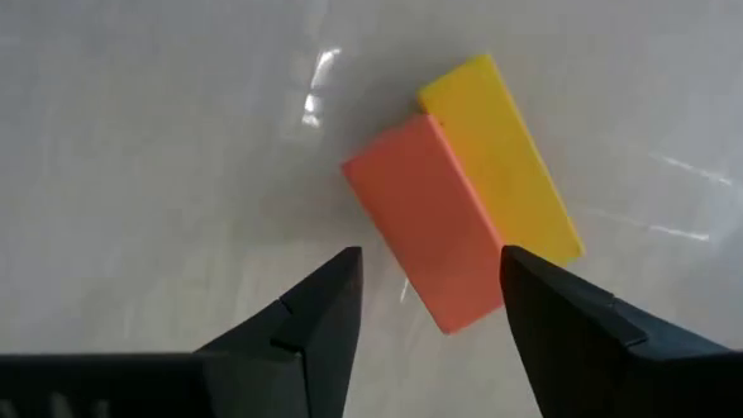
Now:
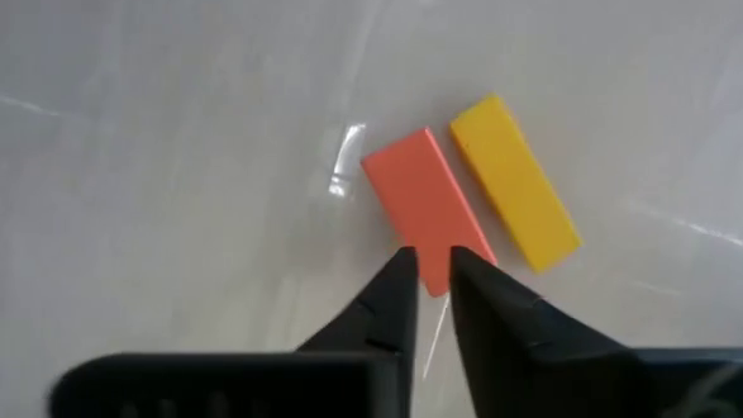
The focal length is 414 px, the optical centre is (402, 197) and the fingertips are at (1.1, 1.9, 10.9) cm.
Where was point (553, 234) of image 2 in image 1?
[553, 239]
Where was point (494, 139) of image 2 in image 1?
[481, 115]
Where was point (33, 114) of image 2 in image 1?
out of view
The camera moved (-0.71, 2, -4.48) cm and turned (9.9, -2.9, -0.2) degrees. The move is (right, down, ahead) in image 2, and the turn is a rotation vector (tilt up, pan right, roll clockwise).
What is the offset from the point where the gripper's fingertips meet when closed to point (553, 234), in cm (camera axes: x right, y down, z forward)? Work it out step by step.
Match in image 1: (553, 239)
Lens distortion: small
Corrected for the turn = (553, 239) rotated by (-9.9, 2.9, 0.2) degrees = (583, 316)
Parallax in y = 316 - 234 = 82 px
Pixels from centre = 316 - 197 = 119 px
Depth = (focal length × move down - pixels from centre × move ahead) / parallax = (414 × 2 - 119 × (-4.48)) / 82 = (828 - (-533.12)) / 82 = 1361.12 / 82 = 16.6 cm
Right of the camera = (x - centre x) × depth / focal length = (553 - 402) × 16.6 / 414 = 6.1 cm
Down from the camera = (y - centre y) × depth / focal length = (234 - 197) × 16.6 / 414 = 1.5 cm
Offset = (right, down, depth) - fingertips = (6.1, 1.5, 16.6) - (1.1, 1.9, 10.9) = (5.0, -0.4, 5.7) cm
Between the fingers? no
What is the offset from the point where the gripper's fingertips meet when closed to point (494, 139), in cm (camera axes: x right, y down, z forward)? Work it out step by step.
Match in image 1: (481, 115)
Lens distortion: small
Corrected for the turn = (481, 115) rotated by (-9.9, 2.9, 0.2) degrees = (501, 187)
Parallax in y = 187 - 139 = 48 px
Pixels from centre = 187 - 197 = -10 px
Depth = (focal length × move down - pixels from centre × move ahead) / parallax = (414 × 2 - (-10) × (-4.48)) / 48 = (828 - 44.8) / 48 = 783.2 / 48 = 16.3 cm
Right of the camera = (x - centre x) × depth / focal length = (494 - 402) × 16.3 / 414 = 3.6 cm
Down from the camera = (y - centre y) × depth / focal length = (139 - 197) × 16.3 / 414 = -2.3 cm
Offset = (right, down, depth) - fingertips = (3.6, -2.3, 16.3) - (1.1, 1.9, 10.9) = (2.5, -4.2, 5.4) cm
Between the fingers? no
